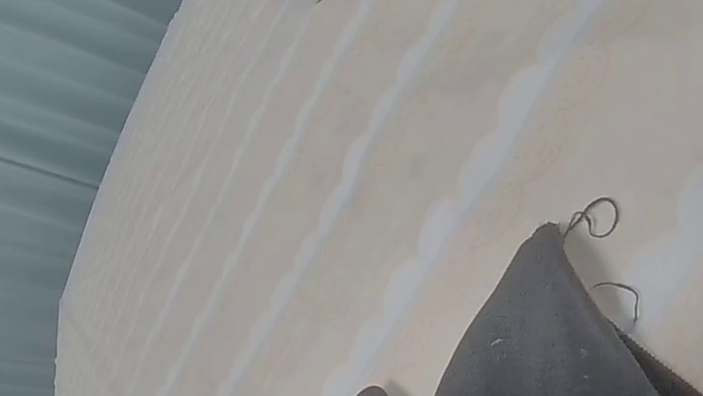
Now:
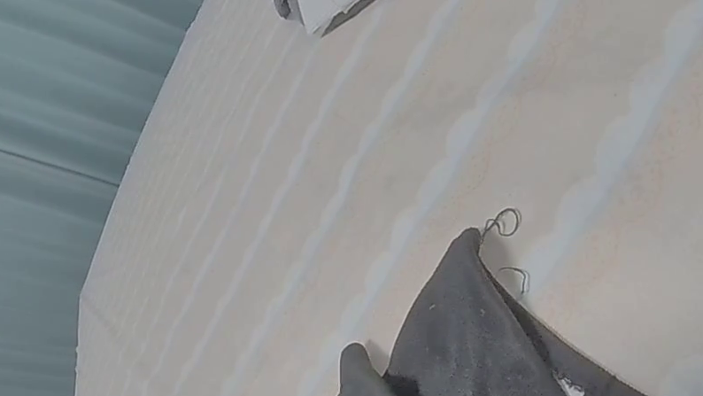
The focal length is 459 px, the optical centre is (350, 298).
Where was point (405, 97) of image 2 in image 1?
[431, 57]
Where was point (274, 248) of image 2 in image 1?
[260, 253]
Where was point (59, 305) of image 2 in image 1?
[41, 312]
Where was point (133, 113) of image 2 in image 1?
[116, 112]
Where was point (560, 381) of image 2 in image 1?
out of view
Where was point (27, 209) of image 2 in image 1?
[5, 213]
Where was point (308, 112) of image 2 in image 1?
[303, 88]
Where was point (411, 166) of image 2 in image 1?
[445, 143]
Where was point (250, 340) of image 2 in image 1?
[232, 367]
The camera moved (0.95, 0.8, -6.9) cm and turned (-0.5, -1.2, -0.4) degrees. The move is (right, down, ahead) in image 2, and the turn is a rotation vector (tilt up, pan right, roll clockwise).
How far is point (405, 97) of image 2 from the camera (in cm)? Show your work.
In image 1: (431, 57)
Lens distortion: too large to triangulate
Depth ≈ 26.8 cm
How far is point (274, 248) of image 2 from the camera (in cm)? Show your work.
In image 1: (260, 253)
Lens distortion: small
With the camera's turn undone = (260, 253) rotated by (0.5, 1.2, 0.4) degrees = (270, 249)
Parallax in x = 270 - 274 = -4 px, too small to triangulate
Depth ≈ 35.7 cm
